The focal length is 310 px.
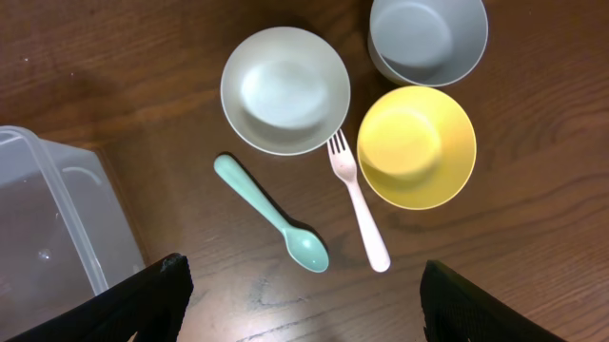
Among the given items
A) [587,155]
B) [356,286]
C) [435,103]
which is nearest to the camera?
[435,103]

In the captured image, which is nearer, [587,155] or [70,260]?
[70,260]

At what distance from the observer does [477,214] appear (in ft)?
1.134

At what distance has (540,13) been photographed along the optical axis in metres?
0.356

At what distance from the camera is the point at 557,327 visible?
351mm

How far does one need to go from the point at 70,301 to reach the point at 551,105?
1.857ft

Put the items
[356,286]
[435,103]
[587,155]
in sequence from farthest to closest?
1. [587,155]
2. [356,286]
3. [435,103]

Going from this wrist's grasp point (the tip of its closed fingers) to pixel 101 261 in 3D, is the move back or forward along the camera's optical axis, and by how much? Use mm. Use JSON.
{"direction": "forward", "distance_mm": 140}

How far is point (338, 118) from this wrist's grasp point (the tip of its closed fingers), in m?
0.226

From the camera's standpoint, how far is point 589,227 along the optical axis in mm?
356

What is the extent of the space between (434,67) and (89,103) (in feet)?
1.207

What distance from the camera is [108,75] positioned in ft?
1.042

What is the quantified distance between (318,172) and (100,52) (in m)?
0.259

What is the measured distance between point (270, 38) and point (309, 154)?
0.122 meters

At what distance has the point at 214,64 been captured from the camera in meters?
0.326

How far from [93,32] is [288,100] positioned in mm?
214

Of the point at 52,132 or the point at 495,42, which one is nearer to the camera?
the point at 52,132

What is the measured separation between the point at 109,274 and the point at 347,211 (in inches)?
8.96

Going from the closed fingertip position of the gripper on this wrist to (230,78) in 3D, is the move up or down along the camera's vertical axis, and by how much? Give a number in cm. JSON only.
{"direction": "up", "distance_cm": 12.2}

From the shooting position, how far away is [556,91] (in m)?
0.355

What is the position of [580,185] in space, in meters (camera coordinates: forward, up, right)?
(0.356, -0.019, 0.325)

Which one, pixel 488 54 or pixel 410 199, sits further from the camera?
pixel 488 54

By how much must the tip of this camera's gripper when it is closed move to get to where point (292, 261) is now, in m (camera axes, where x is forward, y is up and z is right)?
(0.234, -0.063, -0.009)

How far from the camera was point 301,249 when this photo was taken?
0.325m

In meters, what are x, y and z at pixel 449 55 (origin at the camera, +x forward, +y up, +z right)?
(0.335, 0.125, 0.162)

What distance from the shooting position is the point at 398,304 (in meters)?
0.337

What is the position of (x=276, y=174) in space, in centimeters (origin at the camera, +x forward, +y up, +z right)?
(32.9, -0.5, -2.7)
